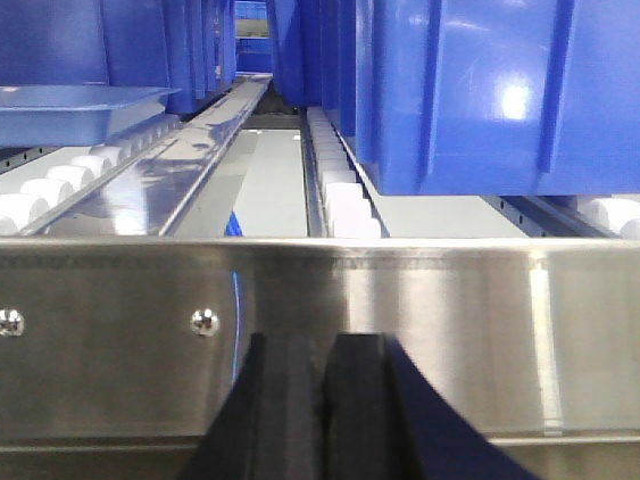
(1) Depth to the large dark blue bin seen at (513, 68), please. Report lengths in cm. Roughly is fine. Reply in plain English.
Solution: Approximately 28 centimetres.
(2) Say which is nearer to the lens: the spot at pixel (454, 317) or the spot at pixel (73, 170). Reply in plain English.
Solution: The spot at pixel (454, 317) is nearer the lens.
(3) Work out how far the spot at pixel (472, 410) is from the camera's viewpoint. Report lengths in cm. Roughly is fine. Reply in plain English.
Solution: Roughly 20 centimetres from the viewpoint.
(4) Can you tell me whether the spot at pixel (28, 377) or the spot at pixel (354, 396) is closer to the camera? Reply in plain English.
Solution: Going with the spot at pixel (354, 396).
(5) From this vantage point, how far off is the spot at pixel (111, 263)? Report lengths in cm. Roughly is fine. Reply in plain English.
Solution: It's about 18 centimetres away.
(6) How far apart, point to point, are the spot at pixel (454, 317) and the large dark blue bin seen at (513, 68)? Report lengths in cm. Roughly is fine. Reply in plain English.
Solution: That's roughly 15 centimetres.
(7) Let me know whether the spot at pixel (200, 259) is farther from the camera than 7 centimetres.
Solution: yes
